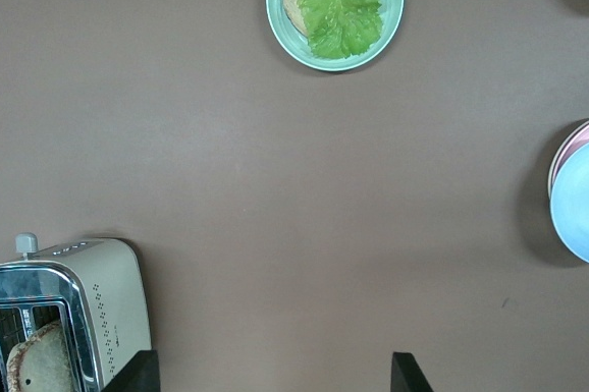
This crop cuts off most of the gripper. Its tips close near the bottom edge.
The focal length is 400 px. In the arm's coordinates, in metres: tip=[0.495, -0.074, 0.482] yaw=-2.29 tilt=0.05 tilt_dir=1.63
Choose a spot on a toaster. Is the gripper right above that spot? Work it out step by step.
Toaster: at (85, 283)
Spot straight below the gripper: (304, 229)
Offset right in the picture ≈ -0.279 m
Offset up in the picture ≈ -0.046 m
Picture right, in the arm's axes = (cos(yaw), sin(yaw)) = (cos(-2.29), sin(-2.29)) = (-0.659, -0.752)
Picture up, in the arm's axes = (-sin(yaw), cos(yaw)) = (0.752, -0.659)
Move = offset right * picture right + offset up * picture up = -0.279 * (-0.659, -0.752) + (-0.046) * (0.752, -0.659) = (0.149, 0.240) m
New position = tip + move = (0.495, -0.074) + (0.149, 0.240) = (0.644, 0.166) m
Distance to move = sqrt(0.149^2 + 0.240^2) = 0.282 m
Lined up (within 0.02 m)? 0.282 >= 0.02, so no
